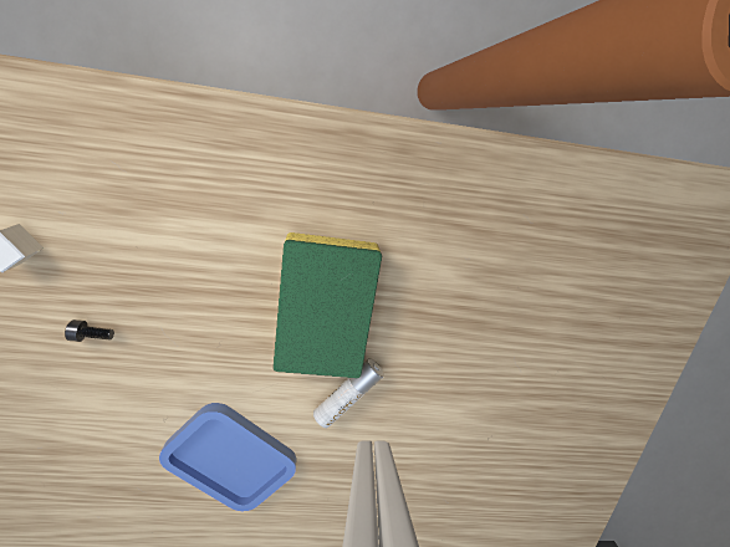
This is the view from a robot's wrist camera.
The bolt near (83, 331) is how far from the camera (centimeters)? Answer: 28.6 cm
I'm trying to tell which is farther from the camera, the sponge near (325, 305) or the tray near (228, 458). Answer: the tray
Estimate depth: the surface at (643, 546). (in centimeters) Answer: 173.9 cm
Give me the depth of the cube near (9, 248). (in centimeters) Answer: 25.2 cm
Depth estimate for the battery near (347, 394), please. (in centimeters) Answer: 31.7 cm
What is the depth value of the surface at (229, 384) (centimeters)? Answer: 32.5 cm
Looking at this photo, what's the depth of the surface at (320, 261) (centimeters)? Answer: 26.8 cm
